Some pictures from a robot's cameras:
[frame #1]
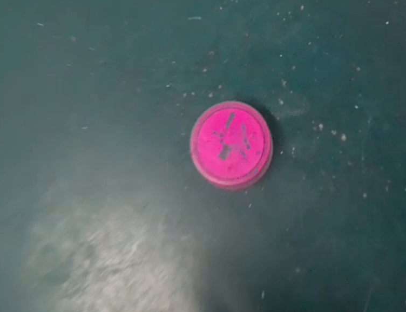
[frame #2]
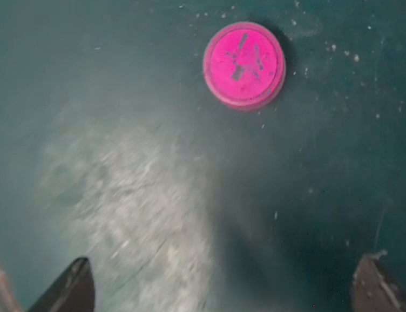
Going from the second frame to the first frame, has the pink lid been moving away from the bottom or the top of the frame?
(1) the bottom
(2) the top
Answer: 2
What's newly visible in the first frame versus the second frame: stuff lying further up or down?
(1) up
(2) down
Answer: 1
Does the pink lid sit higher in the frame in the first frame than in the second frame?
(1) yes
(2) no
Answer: 2
